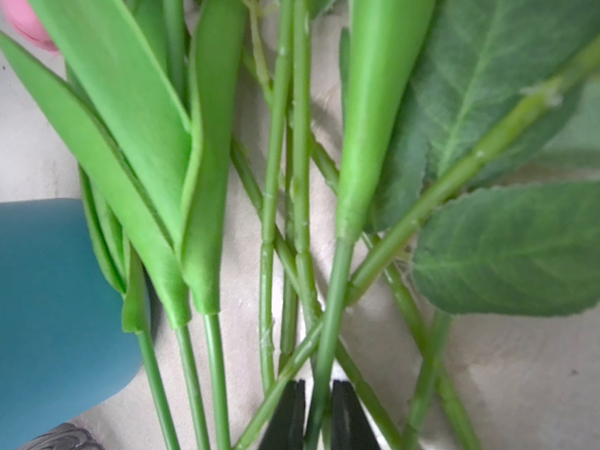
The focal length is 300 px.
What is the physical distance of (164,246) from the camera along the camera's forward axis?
105mm

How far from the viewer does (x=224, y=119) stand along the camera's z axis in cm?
9.3

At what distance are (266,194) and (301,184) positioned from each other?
0.013 metres

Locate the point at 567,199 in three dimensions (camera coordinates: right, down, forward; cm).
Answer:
(5.6, -0.5, 5.9)

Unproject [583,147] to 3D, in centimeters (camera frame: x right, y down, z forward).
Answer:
(6.1, -1.5, 6.0)

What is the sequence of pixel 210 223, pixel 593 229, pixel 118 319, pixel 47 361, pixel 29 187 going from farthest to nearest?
pixel 29 187
pixel 118 319
pixel 47 361
pixel 210 223
pixel 593 229

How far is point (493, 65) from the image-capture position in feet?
0.203

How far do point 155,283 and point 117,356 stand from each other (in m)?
0.057

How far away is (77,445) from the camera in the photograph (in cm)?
19.5

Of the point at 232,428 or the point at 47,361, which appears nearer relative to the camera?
the point at 47,361

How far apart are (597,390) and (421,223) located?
6.5 centimetres

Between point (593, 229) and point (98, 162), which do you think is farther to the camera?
point (98, 162)

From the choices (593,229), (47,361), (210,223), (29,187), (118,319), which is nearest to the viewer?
(593,229)

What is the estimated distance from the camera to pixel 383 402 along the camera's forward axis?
10.3cm

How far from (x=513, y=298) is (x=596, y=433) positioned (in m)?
0.049

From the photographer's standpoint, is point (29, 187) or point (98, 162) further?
point (29, 187)

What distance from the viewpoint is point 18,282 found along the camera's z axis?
113 mm

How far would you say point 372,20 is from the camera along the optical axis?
0.065 m

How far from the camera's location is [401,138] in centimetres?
7.4

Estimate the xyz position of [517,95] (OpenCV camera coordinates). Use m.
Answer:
(0.047, -0.026, 0.062)

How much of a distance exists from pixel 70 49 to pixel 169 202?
0.132 ft

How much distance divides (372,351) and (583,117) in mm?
84

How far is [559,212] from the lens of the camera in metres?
0.060
